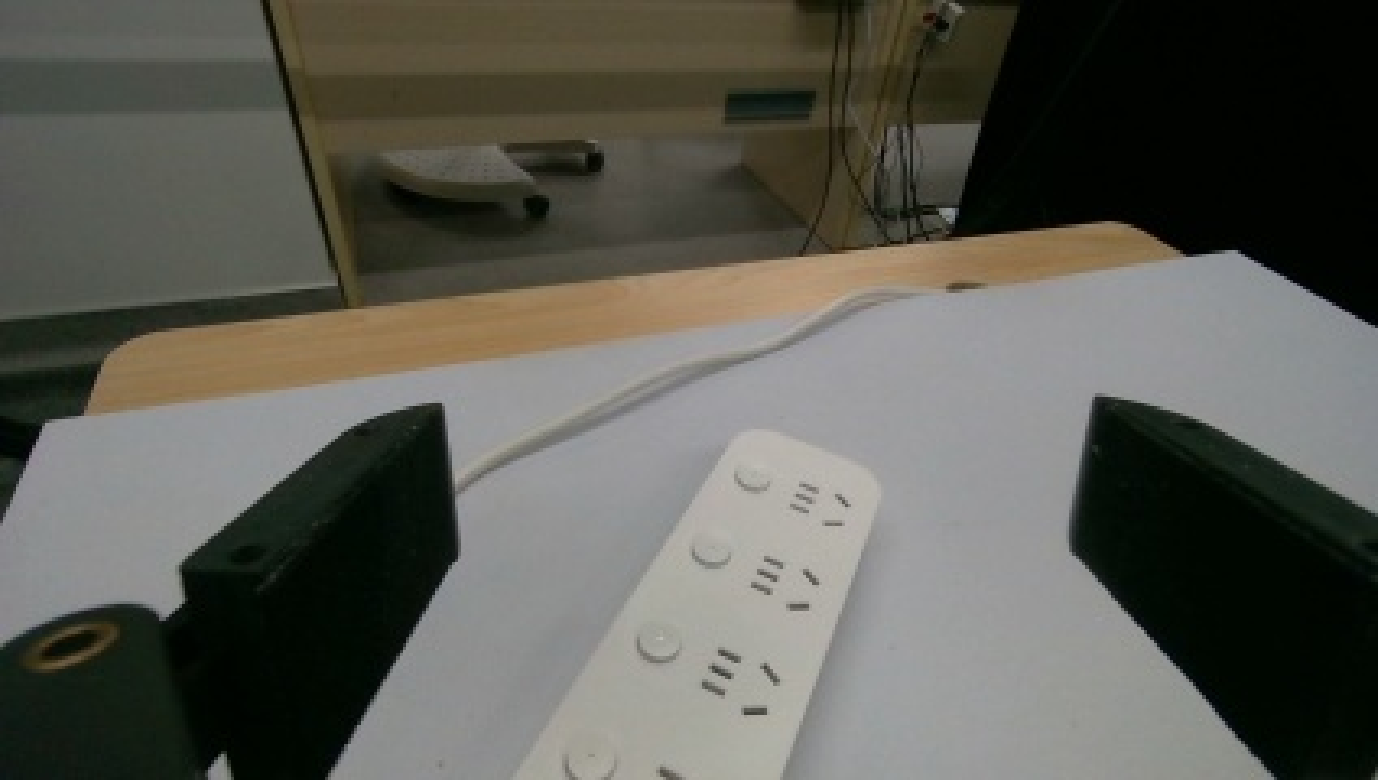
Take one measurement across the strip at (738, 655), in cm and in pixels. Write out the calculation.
True size ≈ 6.7 cm
Edges: (634, 588), (806, 699)
Apparent size = √((806 − 634)² + (699 − 588)²) = 205 px
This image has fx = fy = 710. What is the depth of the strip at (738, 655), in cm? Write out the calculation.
Depth = focal length × true size / apparent size = 710 × 6.7 / 205 = 23.2 cm
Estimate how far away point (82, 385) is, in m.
1.209
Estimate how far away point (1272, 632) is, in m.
0.068
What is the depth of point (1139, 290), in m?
0.513
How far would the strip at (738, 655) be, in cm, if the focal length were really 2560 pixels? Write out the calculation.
Depth = focal length × true size / apparent size = 2560 × 6.7 / 205 = 83.7 cm
